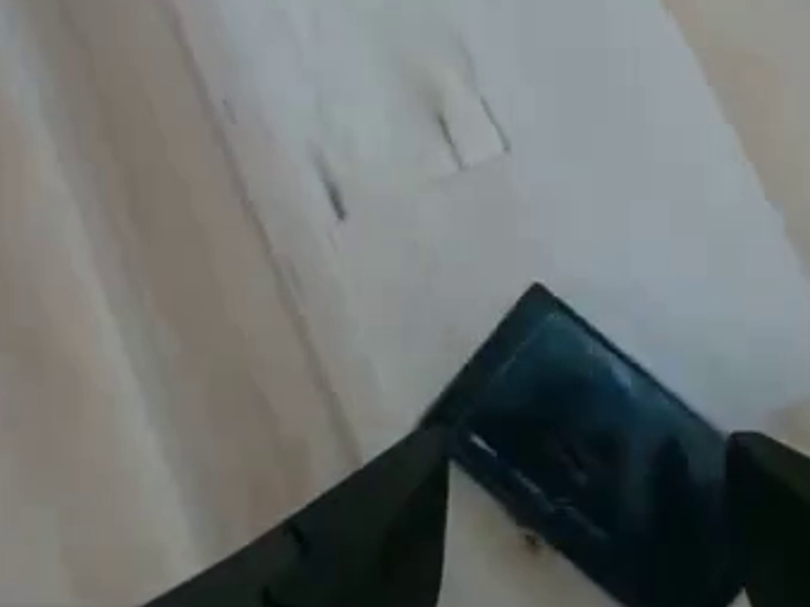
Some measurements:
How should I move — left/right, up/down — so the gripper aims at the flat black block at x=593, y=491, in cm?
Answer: 0.2cm right / 1.7cm down
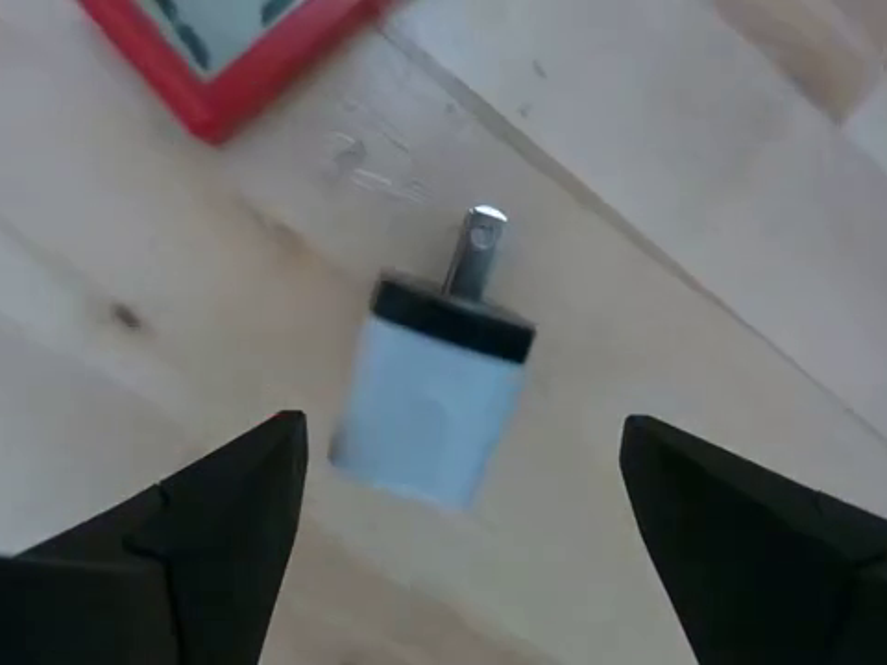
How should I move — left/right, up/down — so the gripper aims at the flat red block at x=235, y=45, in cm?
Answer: 4.0cm left / 6.6cm up
